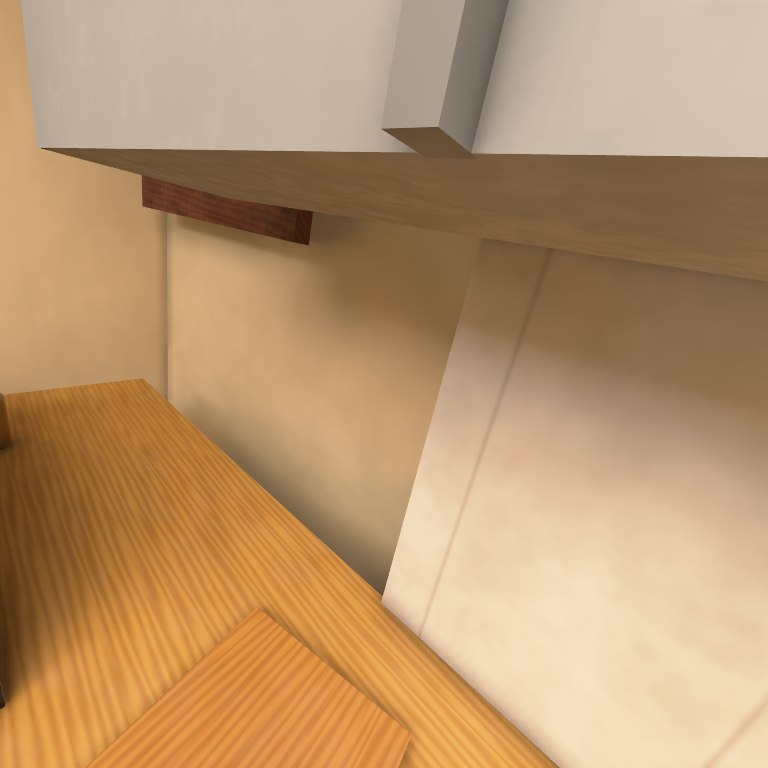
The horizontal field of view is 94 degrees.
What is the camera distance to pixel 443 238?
655 mm

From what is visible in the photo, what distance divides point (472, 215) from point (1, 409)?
987 mm

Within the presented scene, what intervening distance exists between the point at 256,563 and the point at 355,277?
60.0cm

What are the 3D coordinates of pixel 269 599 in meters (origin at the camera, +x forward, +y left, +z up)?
(0.561, 0.180, -0.339)

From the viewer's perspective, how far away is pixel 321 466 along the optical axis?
3.203 feet

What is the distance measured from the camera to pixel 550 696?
1.413 ft

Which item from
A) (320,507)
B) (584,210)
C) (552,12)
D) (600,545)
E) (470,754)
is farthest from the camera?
(320,507)

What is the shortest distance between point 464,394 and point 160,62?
0.388m

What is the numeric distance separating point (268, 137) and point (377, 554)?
903 mm

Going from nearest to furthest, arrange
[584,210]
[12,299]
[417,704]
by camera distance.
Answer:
[584,210], [417,704], [12,299]

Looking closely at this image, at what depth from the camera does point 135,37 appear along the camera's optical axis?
23.2 centimetres

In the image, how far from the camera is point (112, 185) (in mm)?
1184

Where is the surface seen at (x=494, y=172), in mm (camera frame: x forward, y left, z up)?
(124, -38, 73)

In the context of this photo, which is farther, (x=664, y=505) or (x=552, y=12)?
(x=664, y=505)

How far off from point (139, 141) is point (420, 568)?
1.875ft

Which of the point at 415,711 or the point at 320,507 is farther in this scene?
the point at 320,507

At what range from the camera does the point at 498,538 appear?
443 mm

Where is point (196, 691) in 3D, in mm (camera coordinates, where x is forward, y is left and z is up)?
(420, 221, -362)

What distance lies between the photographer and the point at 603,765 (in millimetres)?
403

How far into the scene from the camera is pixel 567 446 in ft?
1.237

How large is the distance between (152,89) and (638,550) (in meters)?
0.545

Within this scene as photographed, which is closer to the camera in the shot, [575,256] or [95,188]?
[575,256]

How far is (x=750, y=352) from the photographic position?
28.2 cm
